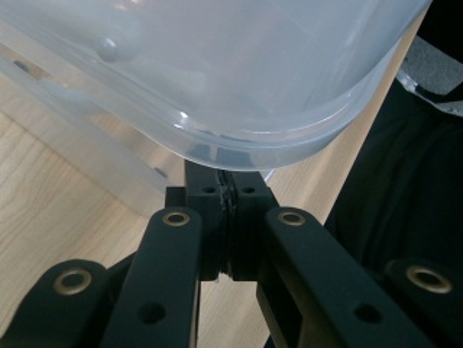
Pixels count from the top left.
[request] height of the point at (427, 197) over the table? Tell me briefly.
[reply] Its height is 0 mm.
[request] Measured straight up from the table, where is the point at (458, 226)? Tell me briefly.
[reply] Its height is 20 mm.
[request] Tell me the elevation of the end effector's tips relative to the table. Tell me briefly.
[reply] The tips are 118 mm up.
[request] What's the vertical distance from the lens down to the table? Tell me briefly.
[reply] The camera is at 217 mm.
